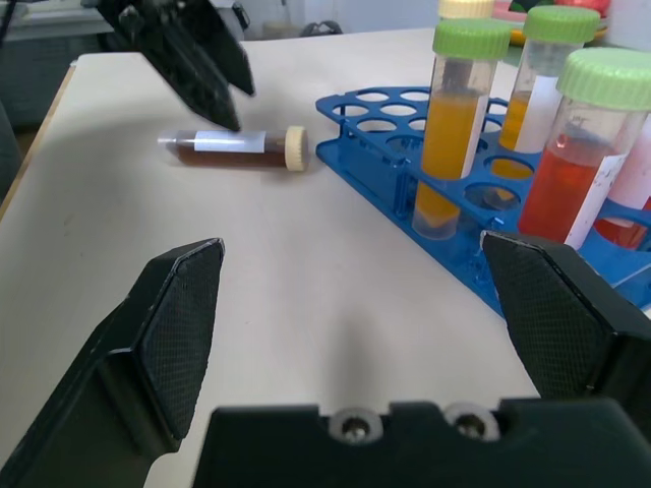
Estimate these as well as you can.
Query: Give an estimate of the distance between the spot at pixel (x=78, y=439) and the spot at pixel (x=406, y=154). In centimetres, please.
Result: 22.8 centimetres
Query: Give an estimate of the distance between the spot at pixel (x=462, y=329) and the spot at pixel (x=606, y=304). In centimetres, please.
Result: 13.4 centimetres
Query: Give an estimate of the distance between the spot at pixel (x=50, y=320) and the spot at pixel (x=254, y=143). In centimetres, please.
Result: 17.7 centimetres
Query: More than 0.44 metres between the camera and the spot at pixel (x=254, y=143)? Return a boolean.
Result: False
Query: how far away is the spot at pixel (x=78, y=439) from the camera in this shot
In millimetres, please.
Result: 53 millimetres
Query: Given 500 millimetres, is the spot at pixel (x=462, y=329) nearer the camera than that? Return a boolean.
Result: True
